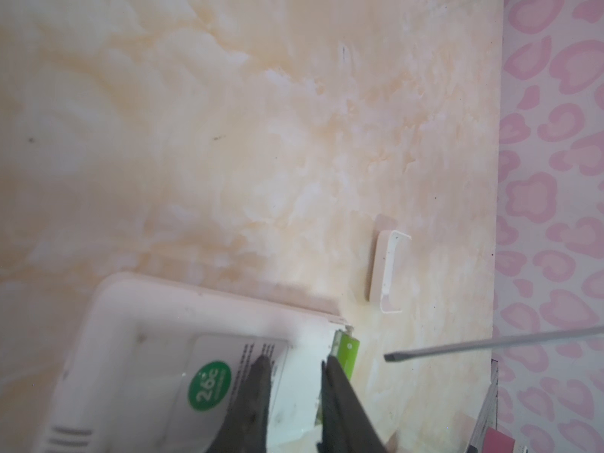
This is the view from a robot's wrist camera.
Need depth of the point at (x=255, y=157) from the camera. 0.111 meters
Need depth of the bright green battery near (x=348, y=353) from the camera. 0.139 meters
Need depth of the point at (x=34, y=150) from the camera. 0.064 meters
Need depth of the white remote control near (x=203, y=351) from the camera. 0.082 meters
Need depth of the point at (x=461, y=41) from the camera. 0.295 meters
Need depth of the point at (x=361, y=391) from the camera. 0.183 meters
